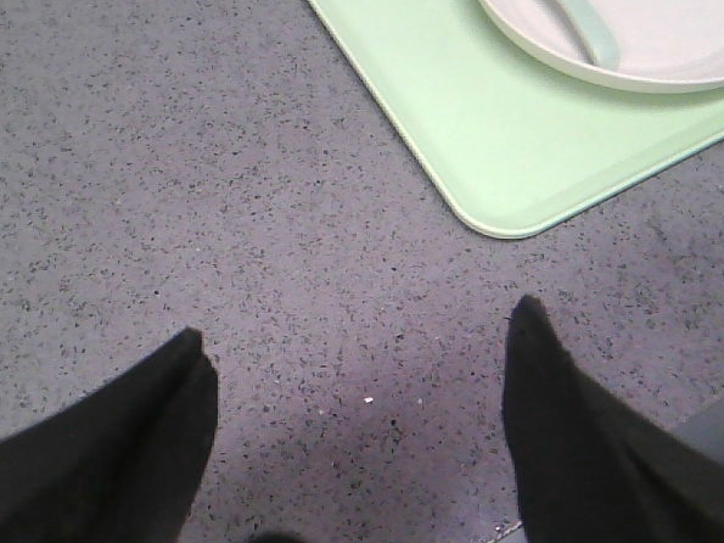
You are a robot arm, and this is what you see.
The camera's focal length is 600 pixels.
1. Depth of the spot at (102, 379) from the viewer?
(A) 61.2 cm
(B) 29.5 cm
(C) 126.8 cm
B
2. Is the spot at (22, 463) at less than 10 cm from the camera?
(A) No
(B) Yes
B
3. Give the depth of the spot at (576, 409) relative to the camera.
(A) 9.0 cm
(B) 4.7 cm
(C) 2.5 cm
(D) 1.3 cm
A
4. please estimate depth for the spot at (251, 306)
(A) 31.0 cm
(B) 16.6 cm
A
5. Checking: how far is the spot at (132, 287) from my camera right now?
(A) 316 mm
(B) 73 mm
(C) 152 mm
A
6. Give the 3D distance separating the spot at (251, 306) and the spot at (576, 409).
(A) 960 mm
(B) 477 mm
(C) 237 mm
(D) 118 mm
C
